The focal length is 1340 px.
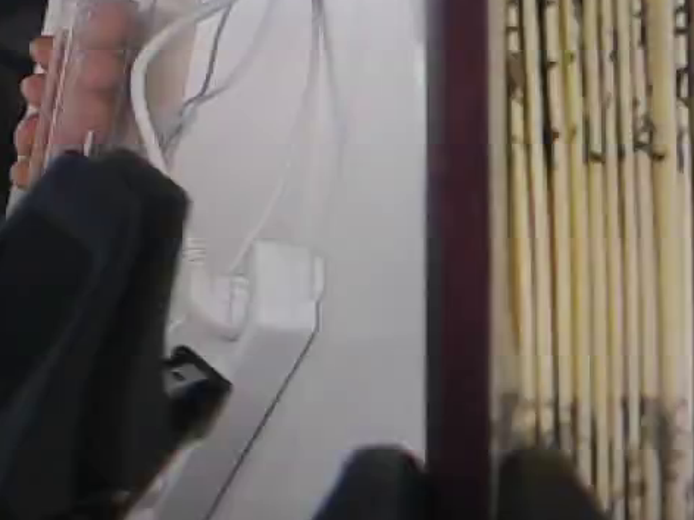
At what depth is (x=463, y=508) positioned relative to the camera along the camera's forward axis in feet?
0.342

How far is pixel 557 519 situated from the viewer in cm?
10.0

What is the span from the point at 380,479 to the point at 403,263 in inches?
18.40

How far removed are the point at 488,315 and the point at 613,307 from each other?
15 mm

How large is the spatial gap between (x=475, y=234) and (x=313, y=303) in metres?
0.569

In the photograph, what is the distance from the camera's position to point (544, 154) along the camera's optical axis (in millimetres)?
114

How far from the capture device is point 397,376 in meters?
0.559

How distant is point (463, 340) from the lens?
10.5 centimetres

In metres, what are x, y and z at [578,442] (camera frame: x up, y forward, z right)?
(-0.016, 0.115, 0.020)

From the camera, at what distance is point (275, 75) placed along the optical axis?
2.682 ft

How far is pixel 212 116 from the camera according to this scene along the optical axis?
38.14 inches

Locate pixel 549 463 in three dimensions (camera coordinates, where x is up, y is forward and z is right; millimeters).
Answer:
(-17, 111, 17)

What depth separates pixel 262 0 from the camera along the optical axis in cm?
87.6
